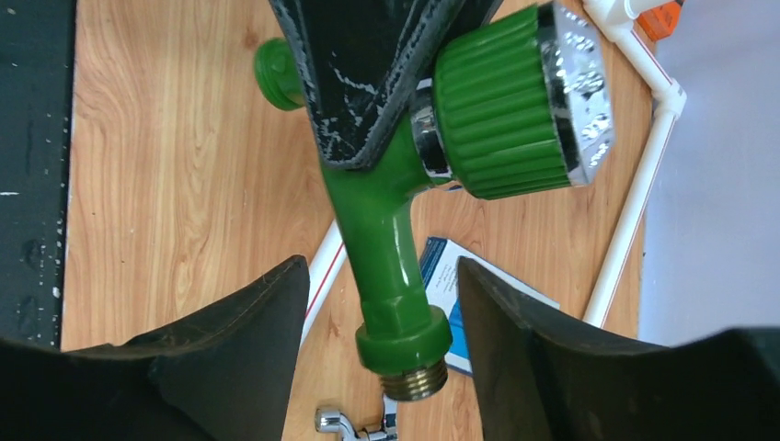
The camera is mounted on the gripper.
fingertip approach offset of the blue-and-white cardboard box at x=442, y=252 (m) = 0.141
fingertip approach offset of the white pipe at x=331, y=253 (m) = 0.115
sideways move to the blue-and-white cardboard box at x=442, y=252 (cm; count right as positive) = 6.1
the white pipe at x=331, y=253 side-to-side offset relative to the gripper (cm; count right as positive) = -4.2
